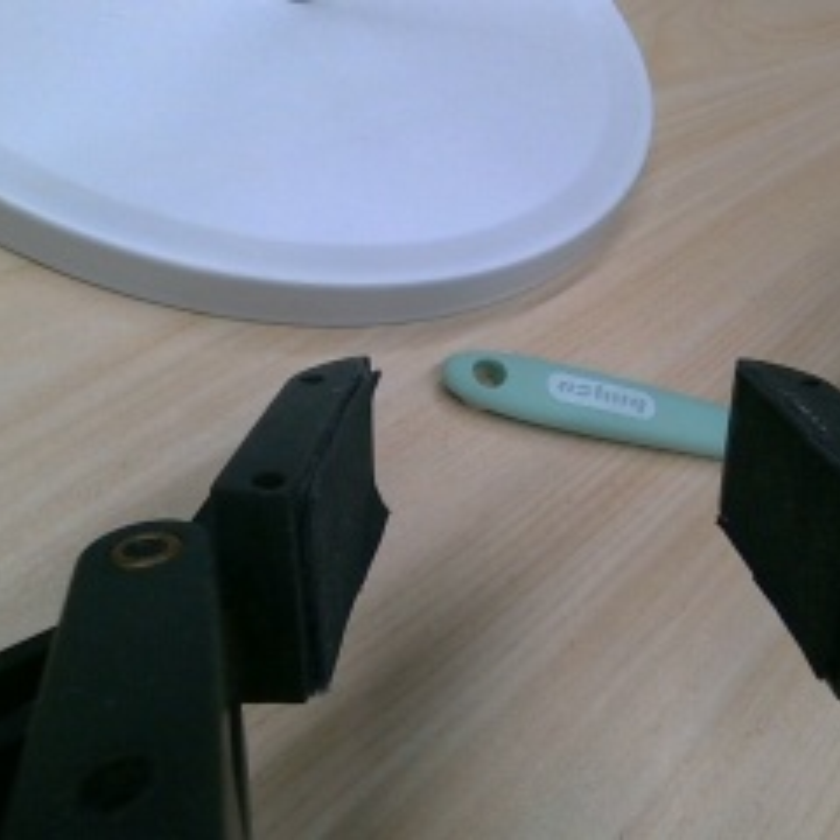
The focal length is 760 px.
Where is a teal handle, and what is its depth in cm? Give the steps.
Position in the image: (551, 393)
Edge pixels: (578, 430), (592, 372)
Apparent span = sqrt((592 - 578)**2 + (430 - 372)**2) = 60 px
Actual span ~ 1.2 cm
Distance from the camera = focal length * actual span / apparent span = 760 * 1.2 / 60 = 15.2 cm
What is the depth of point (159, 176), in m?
0.149
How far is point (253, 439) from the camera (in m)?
0.082
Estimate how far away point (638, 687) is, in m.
0.137
